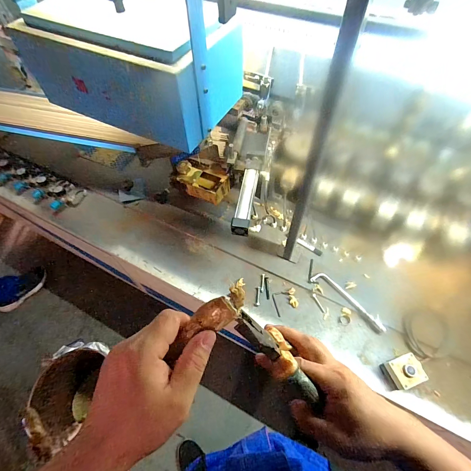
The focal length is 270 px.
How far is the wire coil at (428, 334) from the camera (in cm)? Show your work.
Edge pixels: (424, 309), (424, 359)
True size: about 15.7 cm
Size in pixels = 359 - 309 = 50 px
Distance = focal length * true size / size in pixels = 270 * 15.7 / 50 = 84.8 cm
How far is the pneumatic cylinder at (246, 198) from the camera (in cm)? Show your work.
Edge pixels: (253, 168), (237, 235)
True size: about 20.4 cm
Size in pixels = sqrt((253 - 237)^2 + (235 - 168)^2) = 69 px
Distance = focal length * true size / size in pixels = 270 * 20.4 / 69 = 79.8 cm
